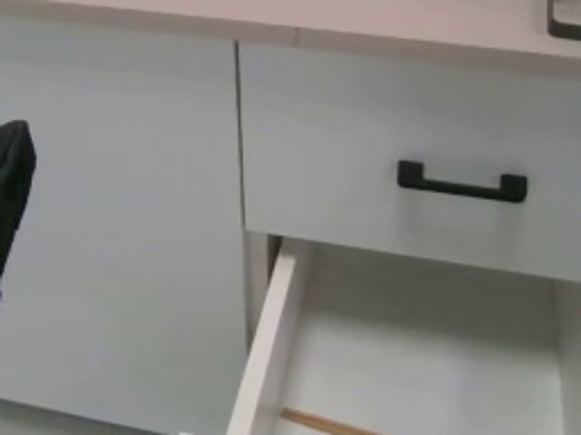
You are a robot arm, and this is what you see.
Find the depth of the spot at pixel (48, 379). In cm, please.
97.0 cm.

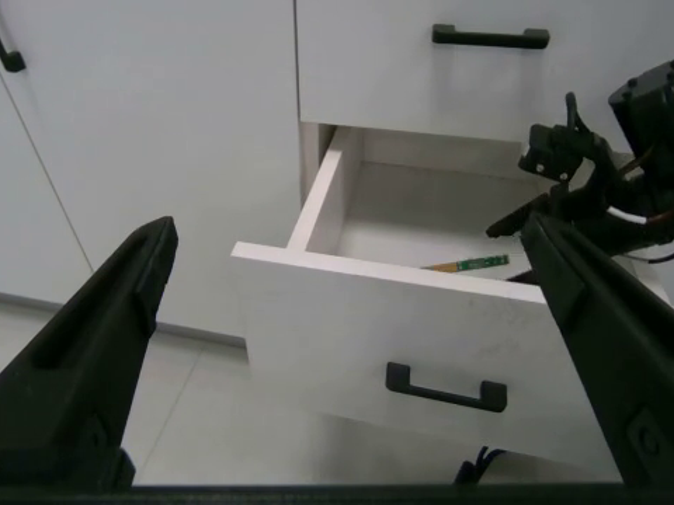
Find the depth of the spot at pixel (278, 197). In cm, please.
59.6 cm.

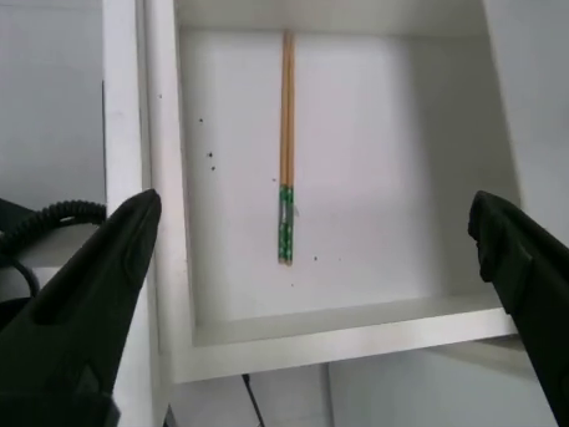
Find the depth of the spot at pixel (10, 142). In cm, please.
70.2 cm.

